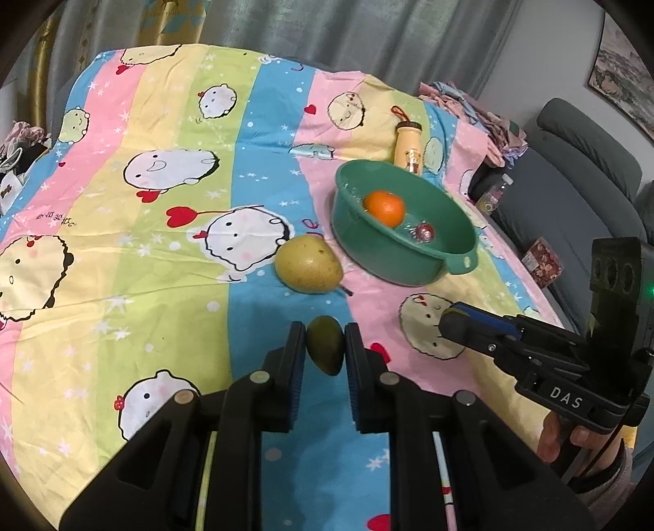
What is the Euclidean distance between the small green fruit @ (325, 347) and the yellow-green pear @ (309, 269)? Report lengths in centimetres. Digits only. 11.4
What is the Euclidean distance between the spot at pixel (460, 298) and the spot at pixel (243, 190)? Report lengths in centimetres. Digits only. 34.5
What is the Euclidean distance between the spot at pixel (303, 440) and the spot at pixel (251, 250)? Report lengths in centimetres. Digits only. 19.5
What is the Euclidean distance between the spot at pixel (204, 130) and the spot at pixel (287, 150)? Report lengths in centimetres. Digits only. 18.5
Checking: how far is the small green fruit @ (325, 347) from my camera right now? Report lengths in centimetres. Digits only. 11.3
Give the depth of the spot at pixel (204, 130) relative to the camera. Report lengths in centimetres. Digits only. 39.9
